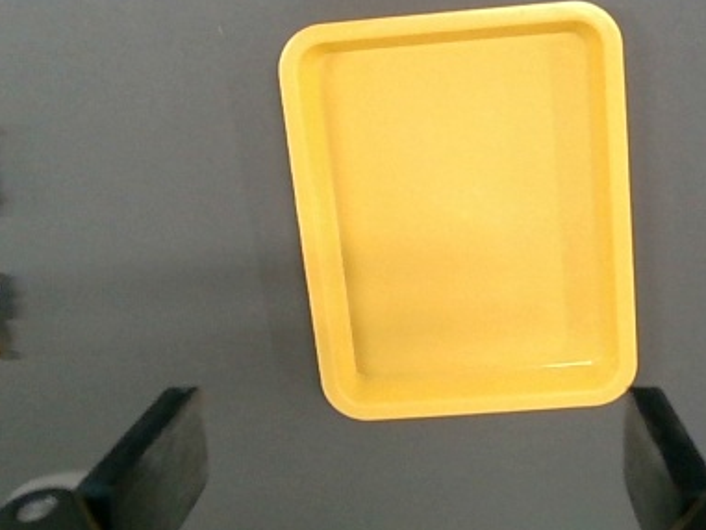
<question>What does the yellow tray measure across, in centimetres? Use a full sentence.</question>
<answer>The yellow tray is approximately 26.4 centimeters in width.</answer>
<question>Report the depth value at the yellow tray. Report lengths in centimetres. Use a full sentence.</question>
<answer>The image puts the yellow tray at a depth of 58.5 centimeters.</answer>
